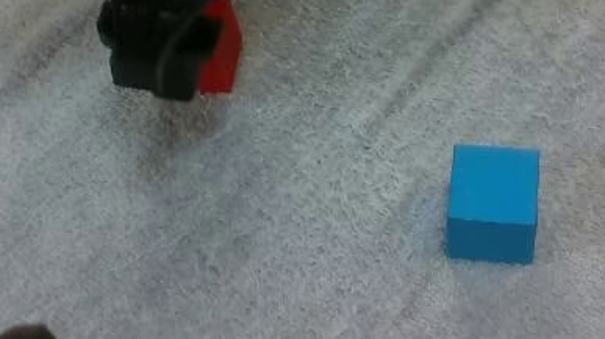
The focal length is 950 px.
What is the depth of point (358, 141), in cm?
49.5
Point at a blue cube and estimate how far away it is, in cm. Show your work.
Pixel: (494, 202)
Opposite edges: (488, 261), (498, 146)
Apparent size = √((498 - 488)² + (261 - 146)²) = 115 px
Physical size ≈ 5.4 cm
Distance = focal length × physical size / apparent size = 950 × 5.4 / 115 = 44.6 cm
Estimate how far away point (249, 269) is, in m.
0.461
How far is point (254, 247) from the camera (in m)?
0.468
